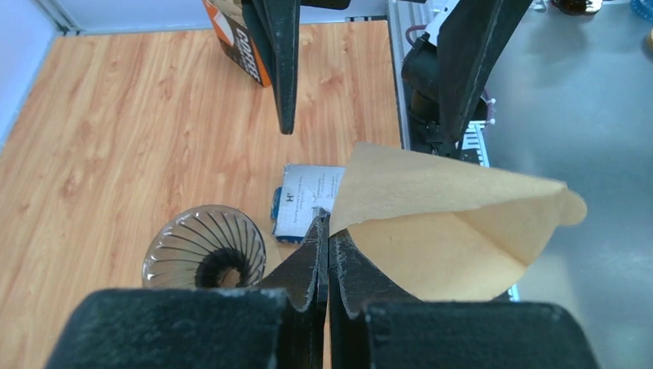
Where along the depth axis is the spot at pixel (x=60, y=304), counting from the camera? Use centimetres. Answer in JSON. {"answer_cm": 50.1}
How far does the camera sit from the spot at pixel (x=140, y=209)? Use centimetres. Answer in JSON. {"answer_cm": 55.9}
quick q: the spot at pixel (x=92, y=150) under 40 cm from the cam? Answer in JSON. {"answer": false}
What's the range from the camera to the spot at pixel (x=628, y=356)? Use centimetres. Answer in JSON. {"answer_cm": 42.1}
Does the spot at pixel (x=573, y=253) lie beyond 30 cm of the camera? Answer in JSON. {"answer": true}
